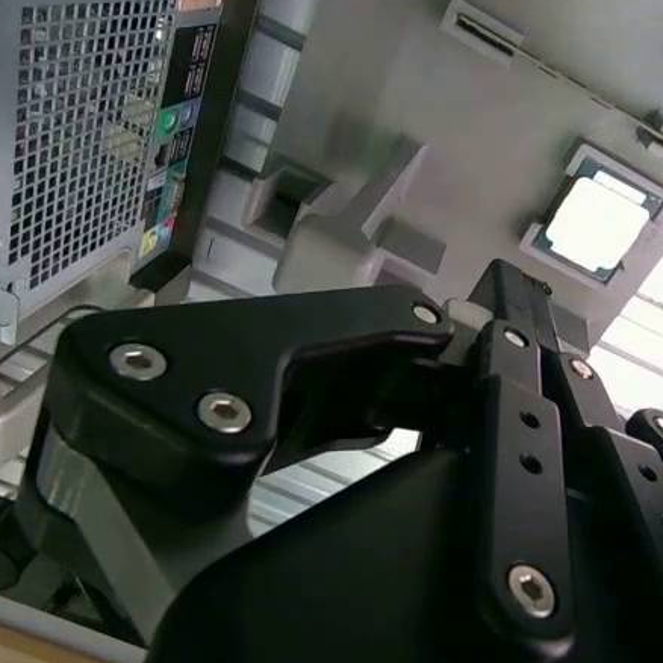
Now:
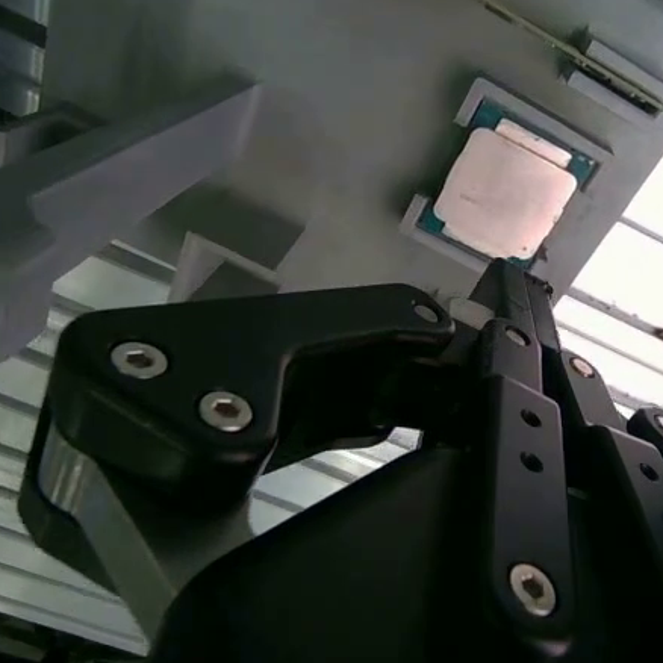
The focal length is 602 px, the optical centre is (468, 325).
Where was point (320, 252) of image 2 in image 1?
[455, 263]
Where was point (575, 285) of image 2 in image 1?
[641, 289]
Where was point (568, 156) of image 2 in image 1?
[643, 197]
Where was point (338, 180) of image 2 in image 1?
[474, 212]
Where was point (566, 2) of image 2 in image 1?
[645, 93]
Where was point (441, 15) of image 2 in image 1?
[557, 101]
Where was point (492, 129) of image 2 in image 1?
[591, 178]
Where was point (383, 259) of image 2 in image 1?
hidden
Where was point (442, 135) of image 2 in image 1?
[554, 181]
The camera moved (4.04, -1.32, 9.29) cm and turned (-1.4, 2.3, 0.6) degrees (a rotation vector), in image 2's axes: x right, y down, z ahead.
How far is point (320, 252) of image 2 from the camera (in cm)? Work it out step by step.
In image 1: (455, 263)
Lens distortion: small
Corrected for the turn = (455, 263) rotated by (1.4, -2.3, -0.6) degrees = (430, 248)
Shift in x = 430 - 320 = 110 px
Pixels from centre = 430 - 468 = -38 px
Depth = (focal length · move right - pixels from centre · move ahead) / shift = (602 · 4.04 - (-38) · 9.29) / 110 = (2432.08 - (-353.02)) / 110 = 2785.1 / 110 = 25.3 cm
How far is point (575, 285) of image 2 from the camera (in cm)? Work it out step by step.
In image 1: (641, 289)
Lens distortion: small
Corrected for the turn = (641, 289) rotated by (1.4, -2.3, -0.6) degrees = (615, 273)
Shift in x = 615 - 575 = 40 px
Pixels from centre = 615 - 468 = 147 px
Depth = (focal length · move right - pixels from centre · move ahead) / shift = (602 · 4.04 - 147 · 9.29) / 40 = (2432.08 - 1365.63) / 40 = 1066.45 / 40 = 26.7 cm
